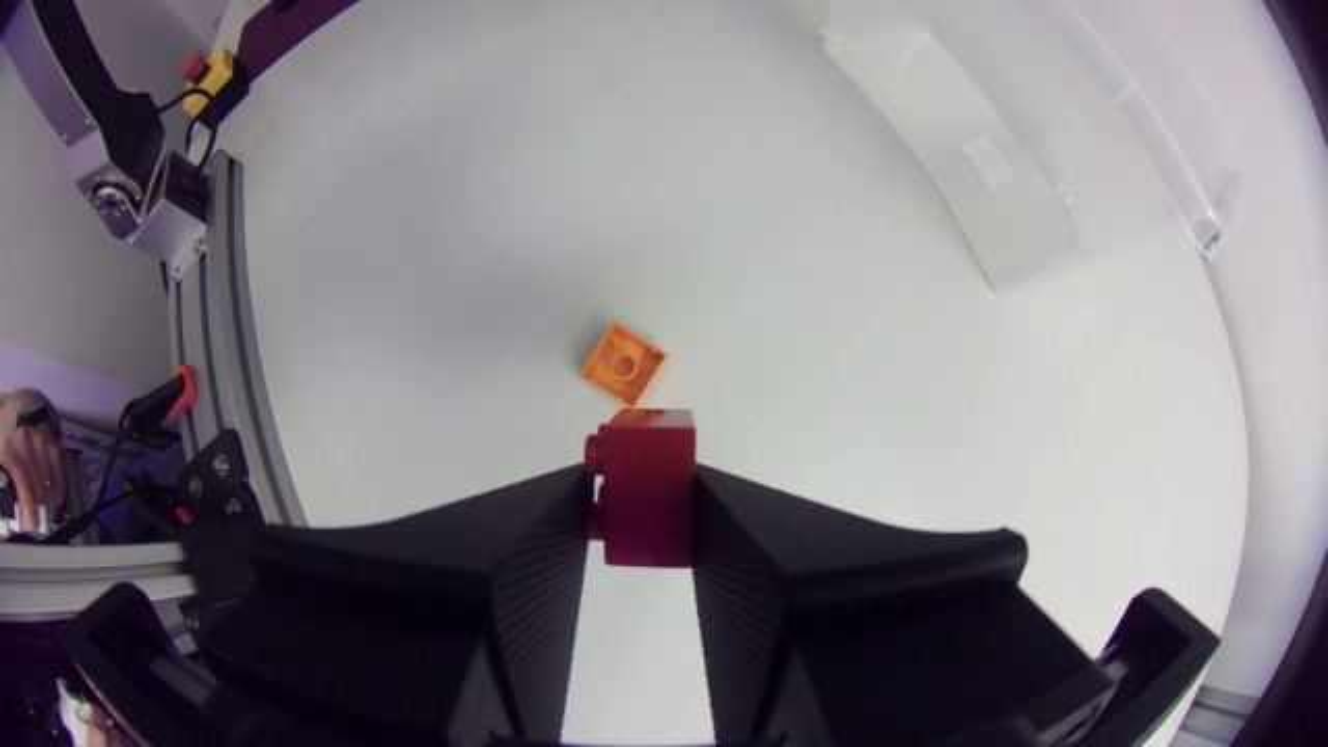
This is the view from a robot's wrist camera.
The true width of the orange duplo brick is 3 cm.
